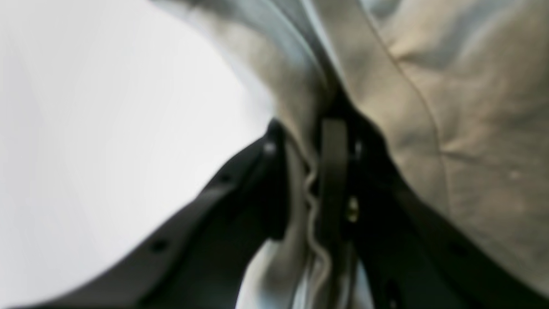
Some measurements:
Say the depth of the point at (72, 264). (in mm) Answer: 179
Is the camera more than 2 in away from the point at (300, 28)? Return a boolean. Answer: true
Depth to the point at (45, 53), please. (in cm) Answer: 16.8
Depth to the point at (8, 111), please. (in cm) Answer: 18.3
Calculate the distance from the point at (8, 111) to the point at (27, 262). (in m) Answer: 0.088
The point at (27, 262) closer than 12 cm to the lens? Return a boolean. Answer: false
